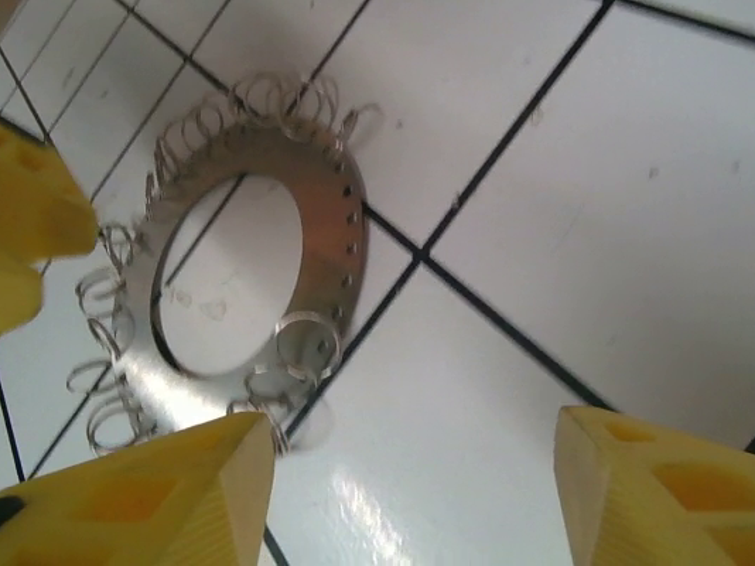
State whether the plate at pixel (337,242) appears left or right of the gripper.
left
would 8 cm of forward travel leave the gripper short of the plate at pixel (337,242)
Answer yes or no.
yes
